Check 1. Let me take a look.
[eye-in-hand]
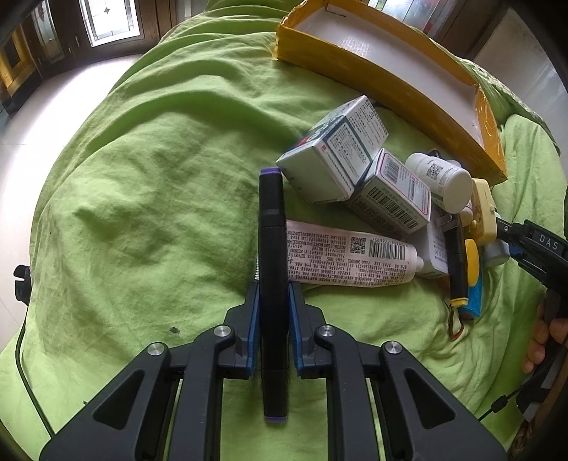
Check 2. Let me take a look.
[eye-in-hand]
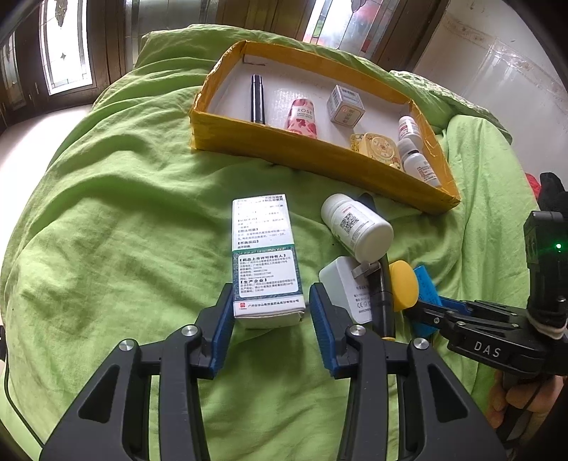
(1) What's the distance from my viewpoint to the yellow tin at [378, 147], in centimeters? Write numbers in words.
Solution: Twenty centimetres.
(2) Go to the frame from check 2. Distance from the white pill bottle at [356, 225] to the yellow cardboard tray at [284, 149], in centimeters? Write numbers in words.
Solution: Nine centimetres.
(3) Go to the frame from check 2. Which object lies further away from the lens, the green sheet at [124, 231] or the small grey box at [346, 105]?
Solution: The small grey box.
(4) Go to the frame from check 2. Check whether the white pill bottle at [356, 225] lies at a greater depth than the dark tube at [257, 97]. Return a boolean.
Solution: False
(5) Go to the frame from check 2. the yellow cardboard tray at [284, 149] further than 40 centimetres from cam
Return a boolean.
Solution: False
